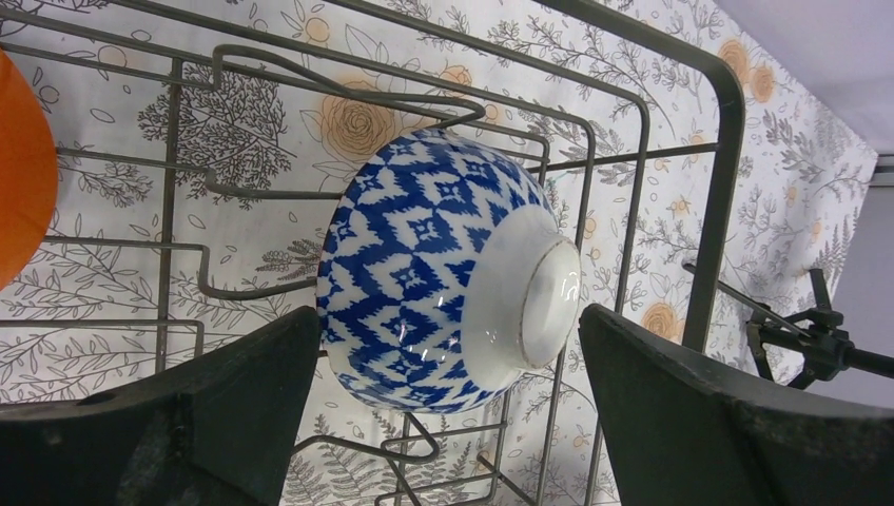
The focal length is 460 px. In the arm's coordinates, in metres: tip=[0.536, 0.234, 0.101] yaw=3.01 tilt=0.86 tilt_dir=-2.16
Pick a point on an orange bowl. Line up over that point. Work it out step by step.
Orange bowl: pixel (28, 171)
Spot straight below the gripper: (448, 314)
Offset right in the image ≈ -0.117 m
Offset up in the image ≈ 0.047 m
Image right, in the arm's axes = (cos(yaw), sin(yaw)) = (cos(3.01), sin(3.01)) = (-0.991, 0.131)
Image up, in the arm's axes = (-sin(yaw), cos(yaw)) = (-0.131, -0.991)
Move = offset right · image right + offset up · image up = -0.117 · (-0.991, 0.131) + 0.047 · (-0.131, -0.991) = (0.110, -0.062) m
Goal = tip + move = (0.536, 0.234) + (0.110, -0.062) = (0.646, 0.172) m
Distance to move = √(0.110² + (-0.062)²) = 0.126 m
Lined up before moving (within 0.02 m)? 0.126 ≥ 0.02, so no
